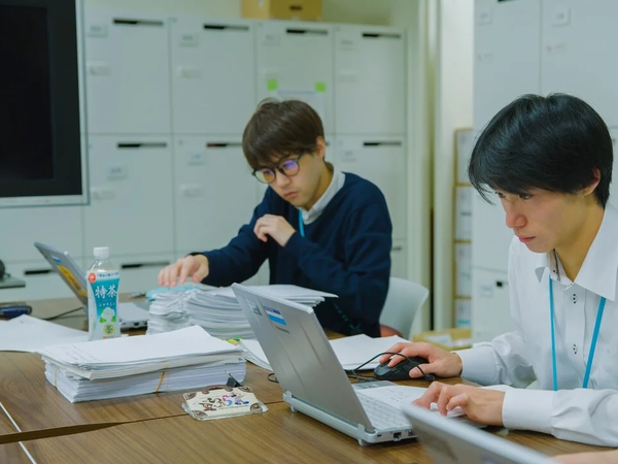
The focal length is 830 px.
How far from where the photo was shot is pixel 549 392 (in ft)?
4.12

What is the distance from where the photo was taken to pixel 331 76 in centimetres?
446

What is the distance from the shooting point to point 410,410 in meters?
0.79

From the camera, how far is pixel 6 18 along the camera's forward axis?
2.66 metres

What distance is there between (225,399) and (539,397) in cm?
56

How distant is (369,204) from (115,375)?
0.97 meters

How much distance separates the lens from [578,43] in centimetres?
330

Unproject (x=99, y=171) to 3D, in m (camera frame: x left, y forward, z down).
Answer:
(1.00, 4.02, -0.29)

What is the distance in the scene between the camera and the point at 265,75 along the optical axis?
14.1 feet

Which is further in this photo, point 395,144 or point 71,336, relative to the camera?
point 395,144

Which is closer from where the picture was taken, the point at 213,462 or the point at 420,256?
the point at 213,462

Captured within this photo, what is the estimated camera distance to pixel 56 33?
8.95ft

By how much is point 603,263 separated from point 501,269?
238 centimetres

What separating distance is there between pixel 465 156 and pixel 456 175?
5.8 inches

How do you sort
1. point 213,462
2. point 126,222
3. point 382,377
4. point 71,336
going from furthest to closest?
point 126,222 → point 71,336 → point 382,377 → point 213,462

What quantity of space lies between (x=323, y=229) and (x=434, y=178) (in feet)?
7.86

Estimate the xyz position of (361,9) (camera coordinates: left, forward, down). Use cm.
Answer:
(-31, 498, -133)

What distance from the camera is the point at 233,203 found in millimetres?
4270

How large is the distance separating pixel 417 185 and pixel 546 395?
3.43 metres

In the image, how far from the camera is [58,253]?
227 cm

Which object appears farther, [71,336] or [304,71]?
[304,71]

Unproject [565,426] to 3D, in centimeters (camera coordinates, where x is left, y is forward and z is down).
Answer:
(-38, 122, 29)

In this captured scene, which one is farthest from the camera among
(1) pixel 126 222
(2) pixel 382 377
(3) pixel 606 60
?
(1) pixel 126 222
